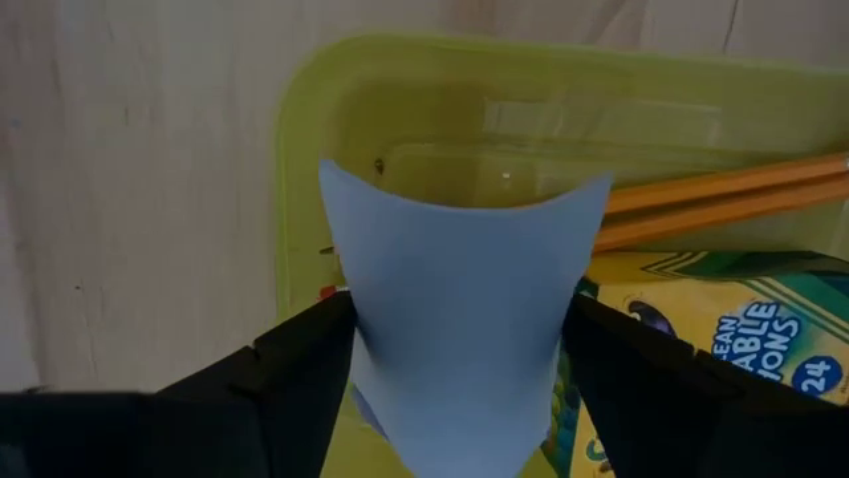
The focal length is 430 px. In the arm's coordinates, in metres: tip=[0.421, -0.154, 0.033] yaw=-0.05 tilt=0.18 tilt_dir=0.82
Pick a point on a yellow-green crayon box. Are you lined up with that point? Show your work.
Yellow-green crayon box: pixel (750, 304)
Where the gripper would land: (467, 318)
Error right in the picture: about 0.091 m
Error up in the picture: about -0.005 m (measured parallel to the ground, though from here the point appears above the landing spot)
Picture right, in the arm's axes = (cos(yaw), sin(yaw)) = (cos(-0.05), sin(-0.05)) = (0.999, -0.050)
Picture up, in the arm's axes = (-sin(yaw), cos(yaw)) = (0.050, 0.999)
Move = error right * picture right + error up * picture up = 0.091 * (0.999, -0.050) + (-0.005) * (0.050, 0.999) = (0.091, -0.010) m
New position = tip + move = (0.421, -0.154) + (0.091, -0.010) = (0.512, -0.164) m
Distance to move = sqrt(0.091^2 + (-0.010)^2) = 0.092 m
Lined up (within 0.02 m)? 0.092 >= 0.02, so no
